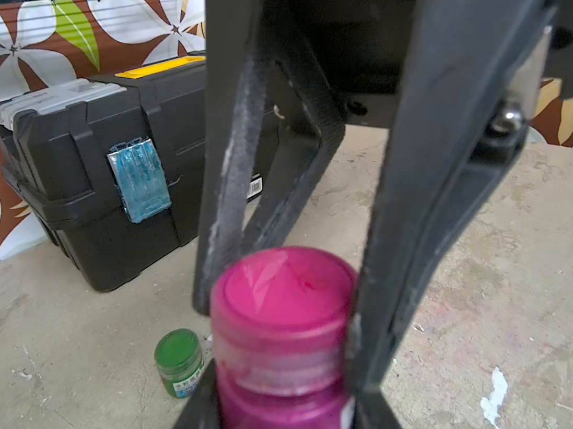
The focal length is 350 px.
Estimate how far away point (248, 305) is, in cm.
6.7
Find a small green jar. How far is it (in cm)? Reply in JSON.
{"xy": [179, 360], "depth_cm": 25.9}
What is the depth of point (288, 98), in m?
0.106
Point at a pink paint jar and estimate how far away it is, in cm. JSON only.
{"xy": [280, 299], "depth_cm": 6.8}
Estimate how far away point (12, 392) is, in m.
0.290
